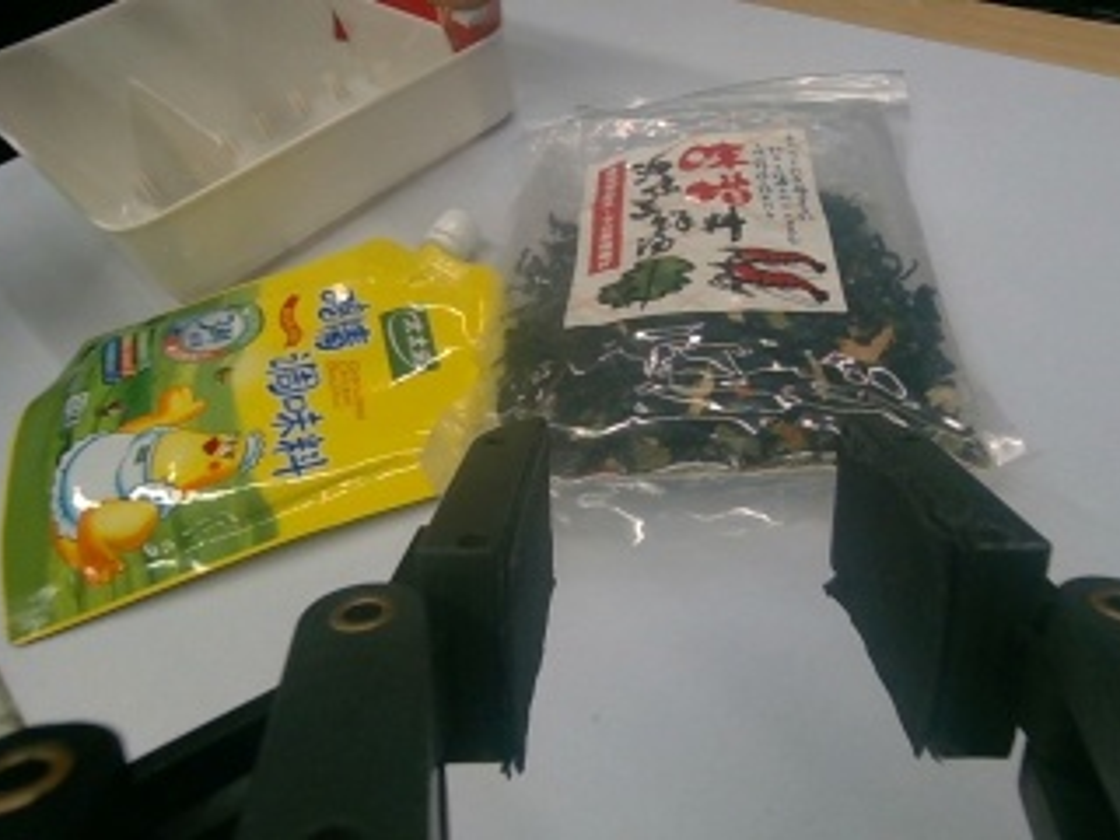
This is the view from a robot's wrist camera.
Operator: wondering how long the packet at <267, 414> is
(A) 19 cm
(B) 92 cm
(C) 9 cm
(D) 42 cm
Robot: (A) 19 cm
